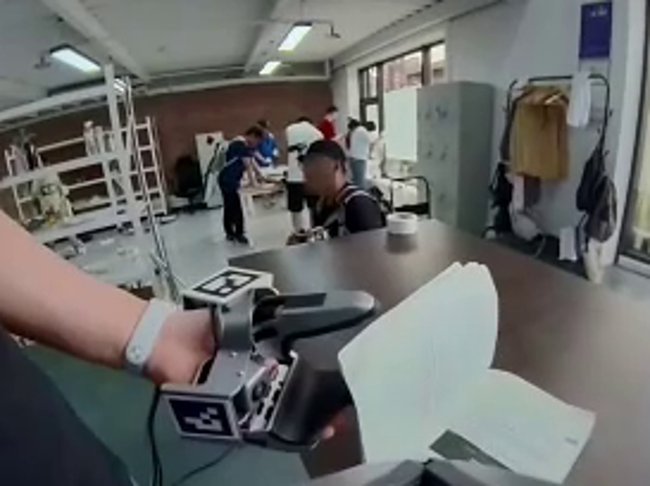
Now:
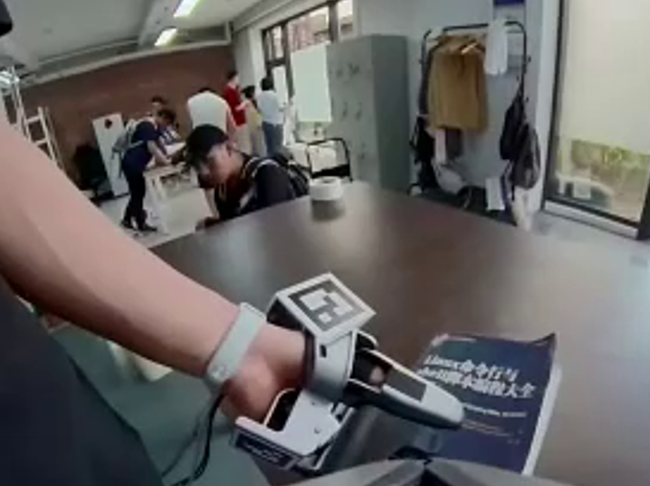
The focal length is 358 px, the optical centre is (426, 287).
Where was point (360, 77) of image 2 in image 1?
[447, 121]
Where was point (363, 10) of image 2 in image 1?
[454, 57]
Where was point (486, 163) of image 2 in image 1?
[563, 212]
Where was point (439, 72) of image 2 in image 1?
[522, 121]
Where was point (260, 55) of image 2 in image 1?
[356, 93]
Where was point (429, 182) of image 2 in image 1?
[504, 227]
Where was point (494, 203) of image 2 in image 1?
[566, 253]
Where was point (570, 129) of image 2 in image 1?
out of view
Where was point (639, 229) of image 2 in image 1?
out of view
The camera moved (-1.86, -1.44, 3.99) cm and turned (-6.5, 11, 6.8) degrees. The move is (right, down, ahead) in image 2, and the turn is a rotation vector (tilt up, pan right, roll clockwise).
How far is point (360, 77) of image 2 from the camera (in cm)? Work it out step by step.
Same point in image 1: (447, 121)
Lens distortion: too large to triangulate
Estimated depth ≈ 325.3 cm
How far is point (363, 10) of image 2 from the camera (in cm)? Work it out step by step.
Same point in image 1: (454, 57)
Lens distortion: too large to triangulate
Estimated depth ≈ 343.8 cm
